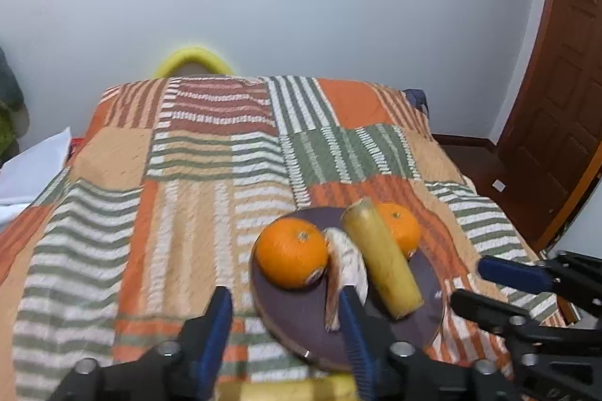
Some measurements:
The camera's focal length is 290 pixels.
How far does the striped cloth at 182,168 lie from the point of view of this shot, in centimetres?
36.2 cm

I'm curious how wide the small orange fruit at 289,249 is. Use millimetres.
59 mm

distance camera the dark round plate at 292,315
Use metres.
0.233 m

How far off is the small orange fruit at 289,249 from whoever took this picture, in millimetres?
234 mm

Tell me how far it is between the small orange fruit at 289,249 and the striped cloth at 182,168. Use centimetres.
21.1 cm

